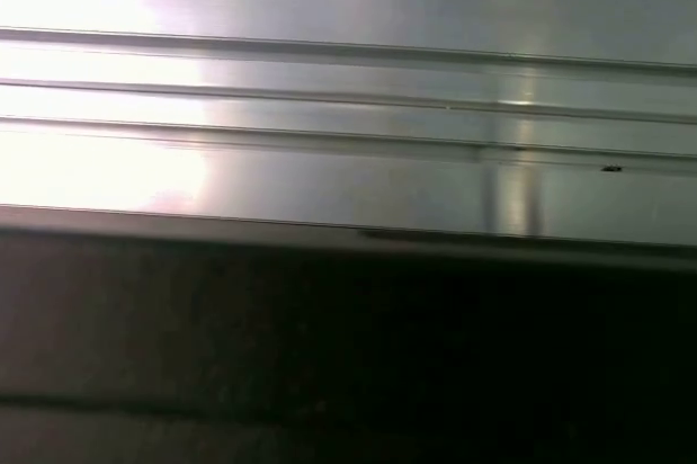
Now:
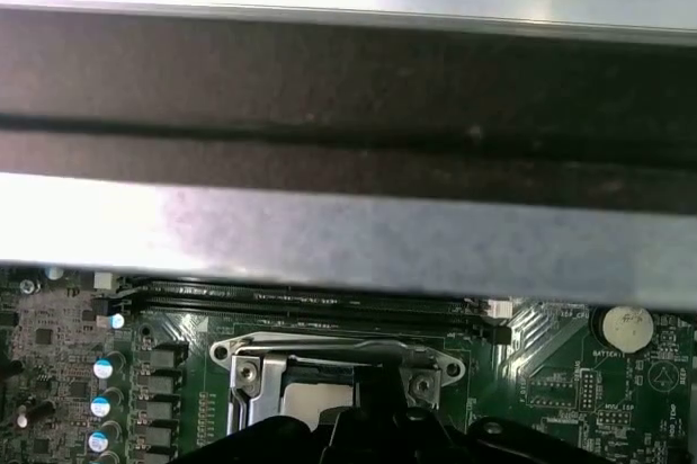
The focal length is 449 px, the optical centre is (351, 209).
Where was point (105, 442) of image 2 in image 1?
out of view
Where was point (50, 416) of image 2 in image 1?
out of view
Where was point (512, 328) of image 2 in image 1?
hidden
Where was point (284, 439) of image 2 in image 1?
out of view
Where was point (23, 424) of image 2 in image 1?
out of view
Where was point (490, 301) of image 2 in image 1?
hidden
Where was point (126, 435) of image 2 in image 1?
out of view
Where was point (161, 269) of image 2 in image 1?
out of view
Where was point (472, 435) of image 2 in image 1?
out of view
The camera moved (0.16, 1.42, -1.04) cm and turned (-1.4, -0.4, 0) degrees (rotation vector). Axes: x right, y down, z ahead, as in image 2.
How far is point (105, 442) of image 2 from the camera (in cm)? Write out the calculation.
Same point in image 1: out of view, so can't triangulate
Depth ~ 17.3 cm
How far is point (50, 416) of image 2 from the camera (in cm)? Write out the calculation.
Same point in image 1: out of view, so can't triangulate
Depth ~ 18.2 cm
